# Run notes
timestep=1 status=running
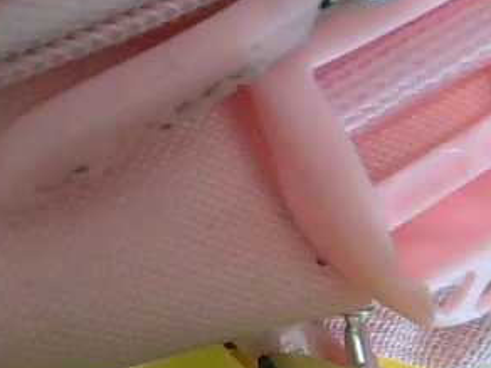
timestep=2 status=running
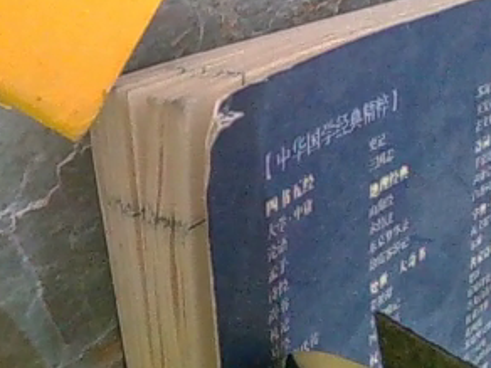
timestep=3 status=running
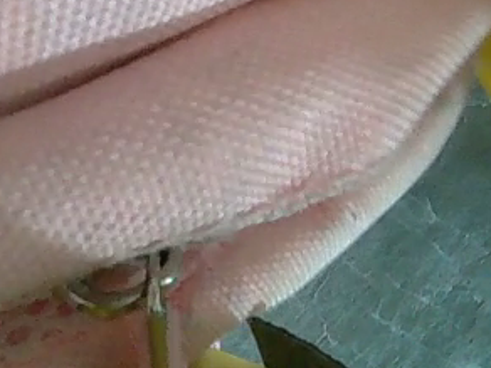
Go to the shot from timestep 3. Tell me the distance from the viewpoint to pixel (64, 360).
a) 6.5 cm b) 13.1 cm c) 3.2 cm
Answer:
a
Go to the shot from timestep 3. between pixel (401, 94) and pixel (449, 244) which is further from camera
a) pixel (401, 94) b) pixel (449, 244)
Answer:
b
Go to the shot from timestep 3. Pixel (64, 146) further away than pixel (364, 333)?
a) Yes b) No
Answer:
b
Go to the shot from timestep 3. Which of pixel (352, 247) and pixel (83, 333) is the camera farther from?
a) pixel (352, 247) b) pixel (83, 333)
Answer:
a
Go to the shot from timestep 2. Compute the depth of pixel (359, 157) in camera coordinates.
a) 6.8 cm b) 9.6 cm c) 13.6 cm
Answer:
b
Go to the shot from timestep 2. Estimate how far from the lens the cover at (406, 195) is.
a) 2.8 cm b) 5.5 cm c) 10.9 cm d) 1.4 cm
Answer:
c
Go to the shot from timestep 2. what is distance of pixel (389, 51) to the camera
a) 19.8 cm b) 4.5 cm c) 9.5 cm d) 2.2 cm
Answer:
c
